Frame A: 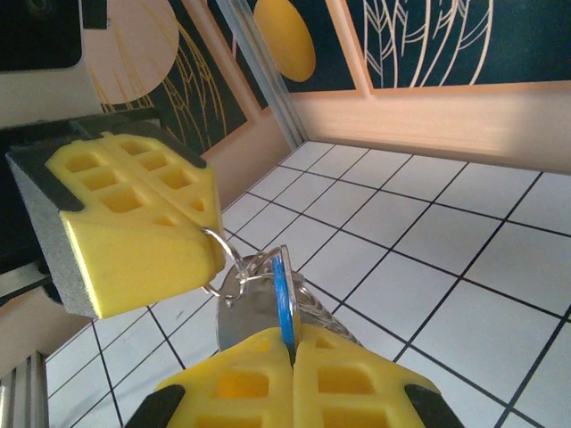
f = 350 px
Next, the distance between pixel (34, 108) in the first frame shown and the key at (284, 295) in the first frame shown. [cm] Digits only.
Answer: 12.1
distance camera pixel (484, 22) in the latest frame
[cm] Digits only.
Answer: 41.7
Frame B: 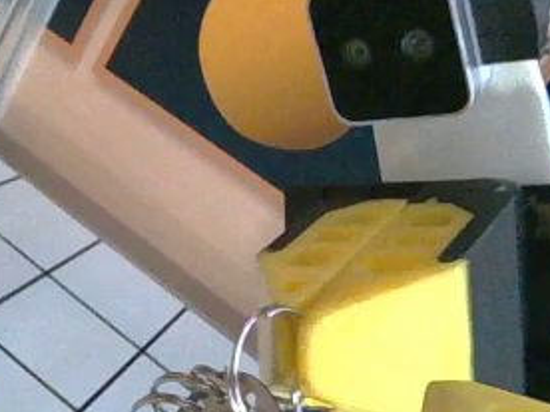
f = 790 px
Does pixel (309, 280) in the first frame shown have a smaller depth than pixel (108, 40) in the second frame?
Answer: Yes.
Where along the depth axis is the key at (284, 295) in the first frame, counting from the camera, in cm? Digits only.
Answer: 8.2
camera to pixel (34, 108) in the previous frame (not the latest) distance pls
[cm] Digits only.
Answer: 13.0
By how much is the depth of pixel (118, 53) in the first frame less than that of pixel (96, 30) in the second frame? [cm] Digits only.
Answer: 12.4
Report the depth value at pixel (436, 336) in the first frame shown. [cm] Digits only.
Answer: 36.0
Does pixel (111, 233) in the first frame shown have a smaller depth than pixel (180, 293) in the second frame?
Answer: Yes.
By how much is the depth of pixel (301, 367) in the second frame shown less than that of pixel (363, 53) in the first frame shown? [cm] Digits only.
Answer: 42.9
